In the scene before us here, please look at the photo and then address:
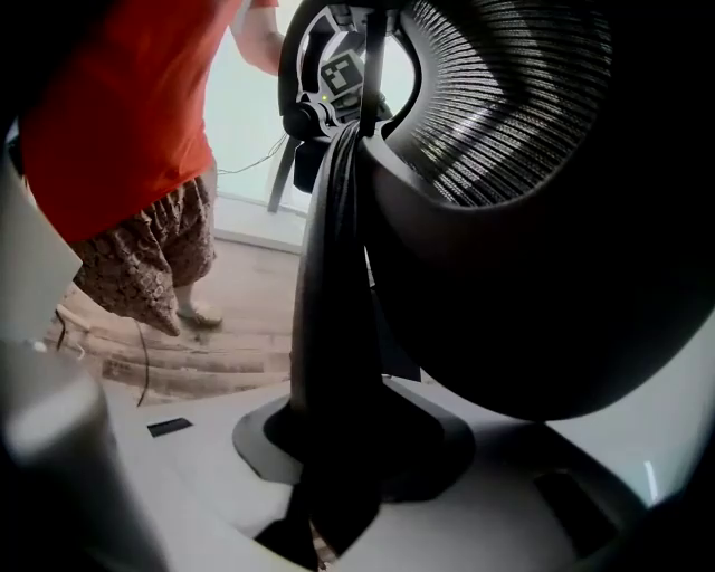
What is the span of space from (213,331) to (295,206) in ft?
3.364

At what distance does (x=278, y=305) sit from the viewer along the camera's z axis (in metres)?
0.961

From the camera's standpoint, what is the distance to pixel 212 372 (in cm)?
61.0

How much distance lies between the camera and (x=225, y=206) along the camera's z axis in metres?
0.934

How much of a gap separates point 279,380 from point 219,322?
0.441 m

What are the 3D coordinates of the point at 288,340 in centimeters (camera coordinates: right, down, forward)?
(-39.8, 31.6, 90.3)

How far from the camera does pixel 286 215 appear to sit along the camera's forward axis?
1.191 m

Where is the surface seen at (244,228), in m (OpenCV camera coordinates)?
(-0.749, -0.373, 0.957)

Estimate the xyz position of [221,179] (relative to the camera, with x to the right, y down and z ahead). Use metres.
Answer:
(-0.978, -0.760, 0.895)

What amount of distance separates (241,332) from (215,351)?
6.69 inches

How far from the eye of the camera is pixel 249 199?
1.039 metres

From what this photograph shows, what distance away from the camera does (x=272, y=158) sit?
0.848 m

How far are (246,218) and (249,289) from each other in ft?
1.673

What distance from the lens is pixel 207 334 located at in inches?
26.37

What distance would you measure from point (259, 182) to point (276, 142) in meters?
0.296

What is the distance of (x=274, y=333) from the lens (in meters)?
0.875

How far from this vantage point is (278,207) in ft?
3.741
